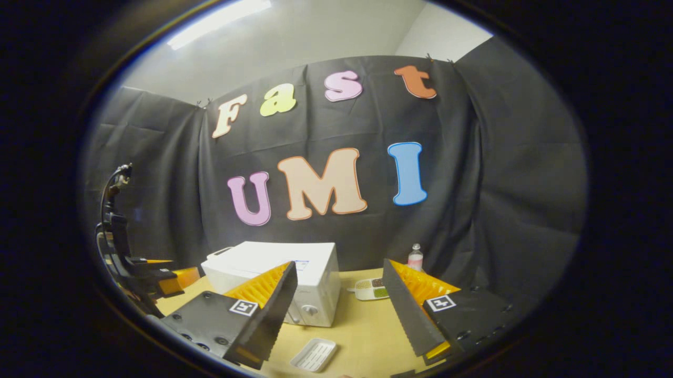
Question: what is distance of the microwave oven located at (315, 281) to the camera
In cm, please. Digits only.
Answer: 33.4

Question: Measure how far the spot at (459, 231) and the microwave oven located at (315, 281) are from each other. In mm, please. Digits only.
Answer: 719

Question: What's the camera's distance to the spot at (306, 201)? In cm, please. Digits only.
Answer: 72.7

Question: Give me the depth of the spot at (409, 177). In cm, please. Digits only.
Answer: 65.6

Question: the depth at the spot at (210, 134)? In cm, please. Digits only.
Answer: 78.1

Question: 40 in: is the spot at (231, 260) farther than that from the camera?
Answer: No.

